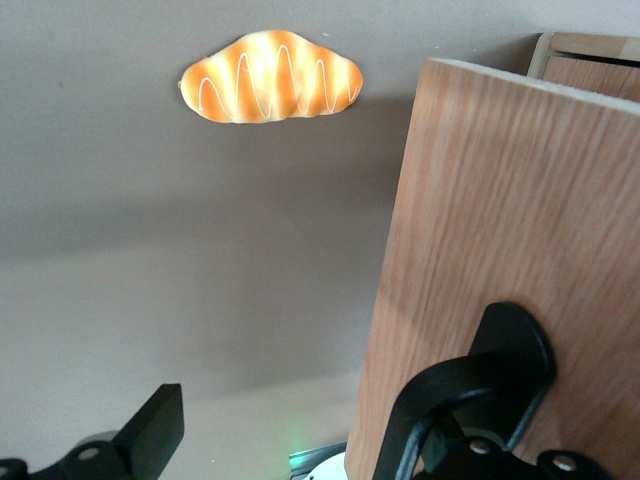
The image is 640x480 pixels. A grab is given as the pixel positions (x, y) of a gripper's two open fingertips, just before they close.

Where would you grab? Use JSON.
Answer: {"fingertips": [[269, 12], [278, 128]]}

